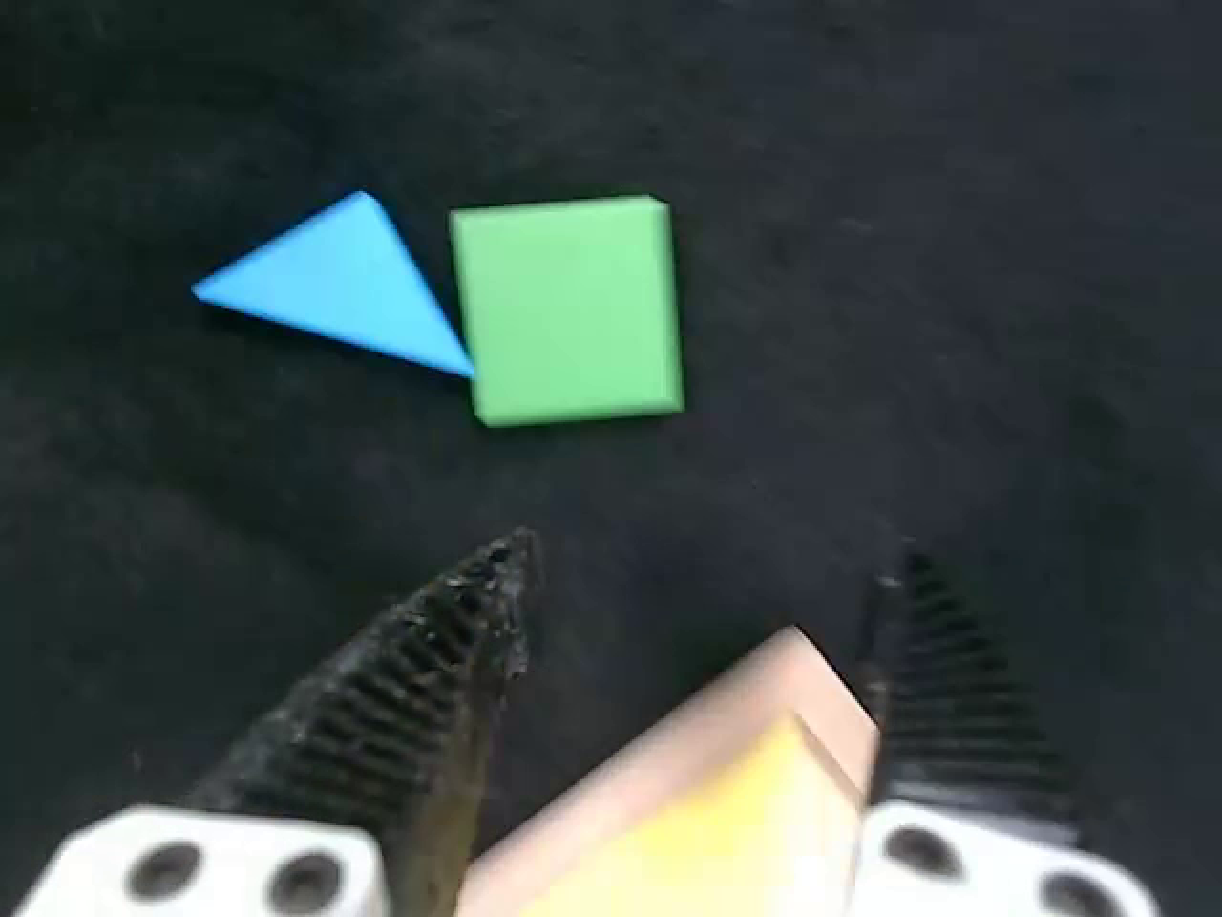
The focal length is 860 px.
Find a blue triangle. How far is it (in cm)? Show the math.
Pixel: (335, 283)
Edges: (330, 337), (371, 196)
Span in the image = √((371 - 330)² + (337 - 196)²) = 147 px
Actual span ≈ 2.6 cm
Depth = focal length · actual span / span in the image = 860 · 2.6 / 147 = 15.2 cm
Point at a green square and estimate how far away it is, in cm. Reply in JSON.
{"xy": [568, 306], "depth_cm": 15.6}
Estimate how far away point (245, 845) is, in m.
0.074
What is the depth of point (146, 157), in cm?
14.6
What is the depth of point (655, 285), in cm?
15.6
